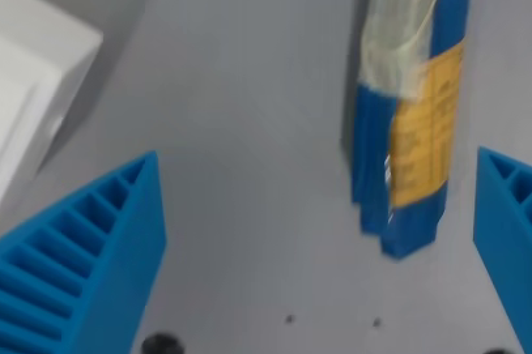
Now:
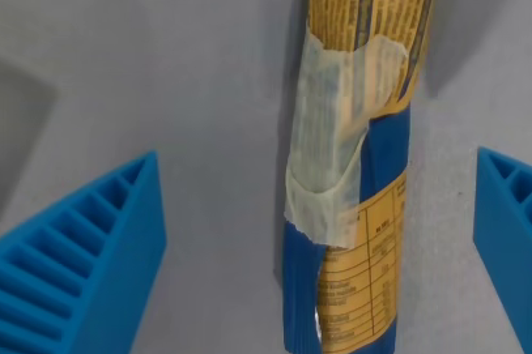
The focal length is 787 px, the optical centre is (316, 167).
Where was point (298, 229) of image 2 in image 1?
[371, 88]
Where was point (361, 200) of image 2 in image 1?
[430, 57]
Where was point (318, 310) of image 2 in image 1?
[388, 158]
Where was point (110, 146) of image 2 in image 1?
[200, 18]
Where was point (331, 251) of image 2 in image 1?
[402, 104]
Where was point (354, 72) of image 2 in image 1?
out of view
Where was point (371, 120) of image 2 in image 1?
out of view
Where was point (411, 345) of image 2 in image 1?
[456, 212]
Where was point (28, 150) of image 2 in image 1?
[127, 20]
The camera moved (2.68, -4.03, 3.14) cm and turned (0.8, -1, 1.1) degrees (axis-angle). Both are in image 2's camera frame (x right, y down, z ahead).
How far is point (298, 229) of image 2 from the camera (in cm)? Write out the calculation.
In image 1: (371, 88)
Lens distortion: small
Corrected for the turn = (371, 88) rotated by (-0.8, 1, -1.1) degrees = (383, 98)
Shift in y = 98 − 229 = -131 px
Pixels from centre = 98 − 167 = -69 px
Depth = (focal length × move down − pixels from centre × move ahead) ÷ shift = (787 × (-4.03) − (-69) × 3.14) ÷ (-131) = (-3171.61 − (-216.66)) ÷ (-131) = -2954.95 ÷ (-131) = 22.6 cm
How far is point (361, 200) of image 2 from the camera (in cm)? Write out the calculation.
In image 1: (430, 57)
Lens distortion: small
Corrected for the turn = (430, 57) rotated by (-0.8, 1, -1.1) degrees = (442, 66)
Shift in y = 66 − 200 = -134 px
Pixels from centre = 66 − 167 = -101 px
Depth = (focal length × move down − pixels from centre × move ahead) ÷ shift = (787 × (-4.03) − (-101) × 3.14) ÷ (-134) = (-3171.61 − (-317.14)) ÷ (-134) = -2854.47 ÷ (-134) = 21.3 cm
